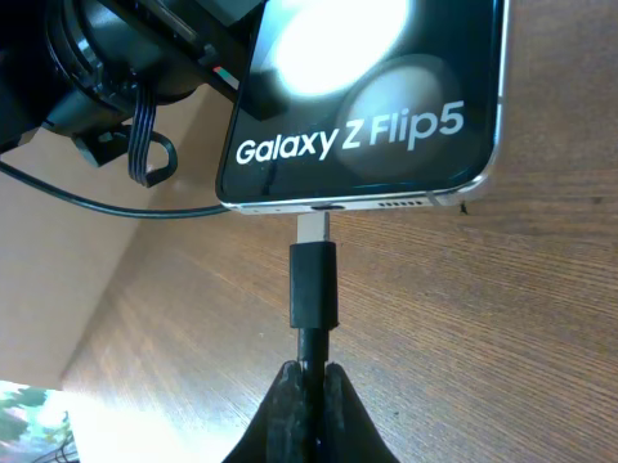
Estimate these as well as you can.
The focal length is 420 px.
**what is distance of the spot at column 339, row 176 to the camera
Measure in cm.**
The camera is 8.8 cm from the spot at column 339, row 176.

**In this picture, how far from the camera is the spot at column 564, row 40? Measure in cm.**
It's 25.8 cm away.

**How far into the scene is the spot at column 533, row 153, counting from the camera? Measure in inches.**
Looks like 9.5 in.

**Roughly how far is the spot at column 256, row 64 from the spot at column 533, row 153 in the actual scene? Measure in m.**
I'd say 0.192 m.

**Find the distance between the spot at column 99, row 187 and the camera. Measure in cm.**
Roughly 68.2 cm.

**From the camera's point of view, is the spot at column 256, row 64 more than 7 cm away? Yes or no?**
yes

